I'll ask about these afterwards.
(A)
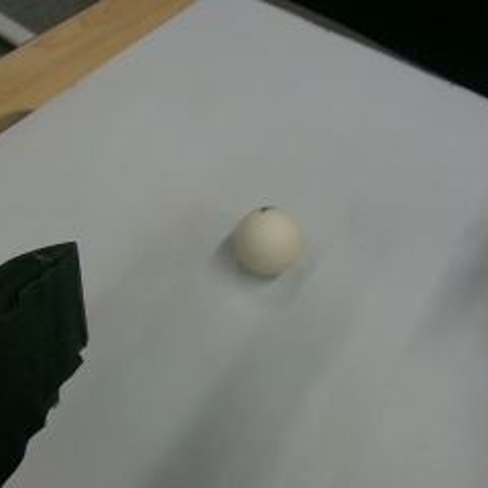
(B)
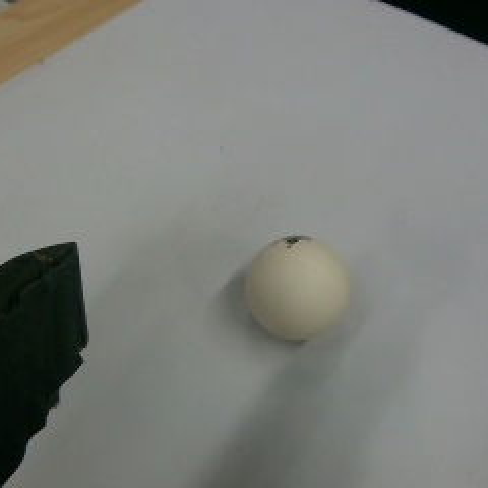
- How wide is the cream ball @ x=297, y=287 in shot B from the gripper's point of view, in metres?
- About 0.040 m.
